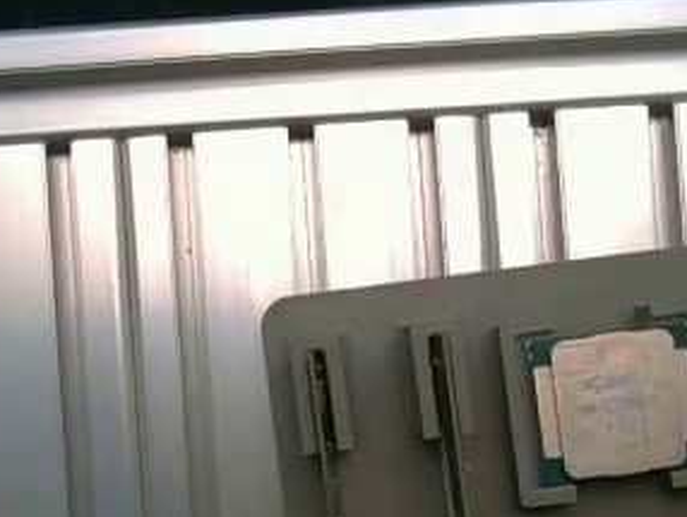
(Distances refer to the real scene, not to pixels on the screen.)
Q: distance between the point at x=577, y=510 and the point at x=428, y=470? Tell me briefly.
Looks like 1.9 inches.
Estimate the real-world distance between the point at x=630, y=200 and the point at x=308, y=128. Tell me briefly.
Around 4.3 inches, point to point.
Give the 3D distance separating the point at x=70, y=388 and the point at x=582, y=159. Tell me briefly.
About 7.3 inches.
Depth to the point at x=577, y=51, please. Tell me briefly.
12.9 inches or so.
